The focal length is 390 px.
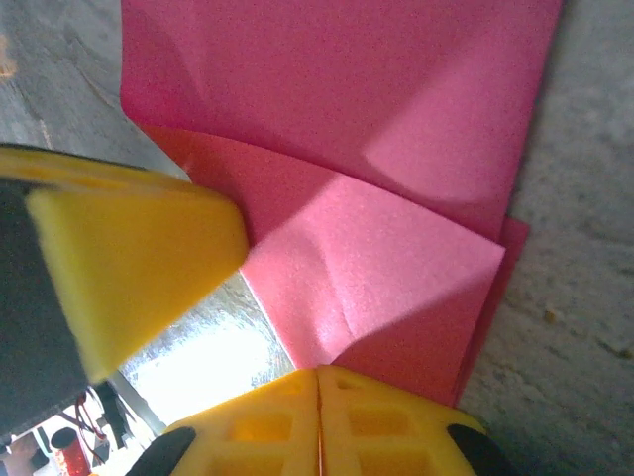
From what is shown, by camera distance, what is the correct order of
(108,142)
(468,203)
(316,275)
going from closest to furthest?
(468,203) → (316,275) → (108,142)

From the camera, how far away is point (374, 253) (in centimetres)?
6.8

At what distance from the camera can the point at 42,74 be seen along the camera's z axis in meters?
0.168

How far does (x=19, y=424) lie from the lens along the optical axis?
68 mm

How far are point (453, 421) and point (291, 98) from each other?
6.3 centimetres

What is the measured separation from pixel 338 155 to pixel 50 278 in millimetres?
52

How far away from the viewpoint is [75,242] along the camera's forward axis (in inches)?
2.50

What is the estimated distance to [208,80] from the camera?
0.279 feet

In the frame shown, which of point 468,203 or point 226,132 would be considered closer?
point 468,203

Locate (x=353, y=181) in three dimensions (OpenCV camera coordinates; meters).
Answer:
(0.006, -0.010, 0.066)

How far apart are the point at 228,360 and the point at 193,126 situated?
77 mm

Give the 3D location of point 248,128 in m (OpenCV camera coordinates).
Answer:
(-0.015, -0.023, 0.081)

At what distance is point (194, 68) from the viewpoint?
8.7cm

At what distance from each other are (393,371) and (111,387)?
1.018 feet

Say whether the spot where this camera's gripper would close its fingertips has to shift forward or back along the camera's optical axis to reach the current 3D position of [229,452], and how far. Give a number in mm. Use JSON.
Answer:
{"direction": "back", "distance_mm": 35}

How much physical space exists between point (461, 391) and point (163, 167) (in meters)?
0.099

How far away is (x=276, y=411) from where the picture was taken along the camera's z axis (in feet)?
0.232

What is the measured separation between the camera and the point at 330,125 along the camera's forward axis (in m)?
0.066

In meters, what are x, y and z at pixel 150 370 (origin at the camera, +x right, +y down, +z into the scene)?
(-0.090, 0.071, 0.206)

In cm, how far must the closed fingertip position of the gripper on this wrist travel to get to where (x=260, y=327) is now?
2.5

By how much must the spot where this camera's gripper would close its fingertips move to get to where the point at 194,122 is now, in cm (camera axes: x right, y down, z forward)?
(-3.1, -6.4, 0.1)

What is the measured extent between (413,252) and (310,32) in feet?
0.129

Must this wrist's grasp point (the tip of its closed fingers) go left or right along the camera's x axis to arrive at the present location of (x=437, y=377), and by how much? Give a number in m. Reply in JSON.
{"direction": "right", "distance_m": 0.020}

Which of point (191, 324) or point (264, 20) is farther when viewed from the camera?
point (191, 324)

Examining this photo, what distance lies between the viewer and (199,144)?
9.3cm

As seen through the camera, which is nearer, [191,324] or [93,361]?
[93,361]

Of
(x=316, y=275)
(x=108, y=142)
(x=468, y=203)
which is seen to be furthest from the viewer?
(x=108, y=142)
